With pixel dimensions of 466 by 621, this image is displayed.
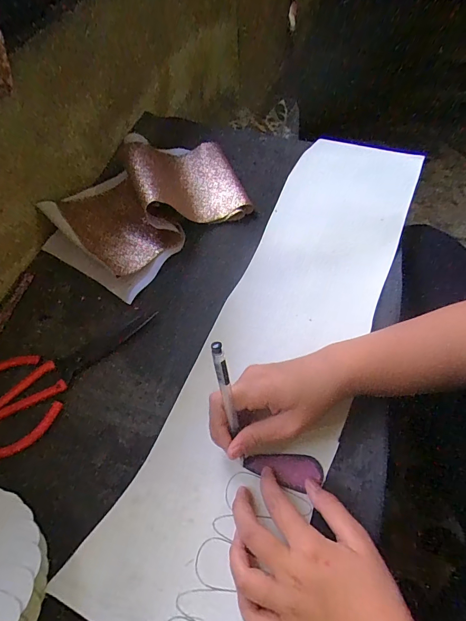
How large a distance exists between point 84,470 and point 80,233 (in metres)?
0.279

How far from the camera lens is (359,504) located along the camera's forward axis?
0.301m

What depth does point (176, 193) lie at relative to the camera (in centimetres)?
48.1

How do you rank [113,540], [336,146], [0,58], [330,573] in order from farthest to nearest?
[336,146] → [0,58] → [113,540] → [330,573]

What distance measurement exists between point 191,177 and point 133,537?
1.436 ft

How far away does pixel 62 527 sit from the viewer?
305 mm

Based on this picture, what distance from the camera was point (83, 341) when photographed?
40.1 centimetres

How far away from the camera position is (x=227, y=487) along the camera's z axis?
317 mm

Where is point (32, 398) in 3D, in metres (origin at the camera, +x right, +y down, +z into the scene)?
(-0.199, 0.087, 0.360)

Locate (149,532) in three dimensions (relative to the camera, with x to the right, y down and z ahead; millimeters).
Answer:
(-68, 181, 296)

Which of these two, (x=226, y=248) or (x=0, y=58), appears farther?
(x=226, y=248)

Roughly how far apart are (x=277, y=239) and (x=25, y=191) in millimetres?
308

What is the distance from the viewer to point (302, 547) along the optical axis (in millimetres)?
255

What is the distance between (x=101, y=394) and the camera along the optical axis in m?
0.367

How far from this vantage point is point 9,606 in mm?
241

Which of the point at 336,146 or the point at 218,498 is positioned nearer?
the point at 218,498

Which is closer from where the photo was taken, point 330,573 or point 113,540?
point 330,573

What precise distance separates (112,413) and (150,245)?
0.211 metres

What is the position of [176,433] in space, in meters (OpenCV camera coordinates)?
(-0.053, 0.115, 0.337)

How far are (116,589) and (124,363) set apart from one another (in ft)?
0.635

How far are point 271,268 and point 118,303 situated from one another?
7.46 inches

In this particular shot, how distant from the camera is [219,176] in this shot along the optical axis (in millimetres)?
510

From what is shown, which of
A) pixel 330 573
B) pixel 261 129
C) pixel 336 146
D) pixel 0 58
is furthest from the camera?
pixel 261 129
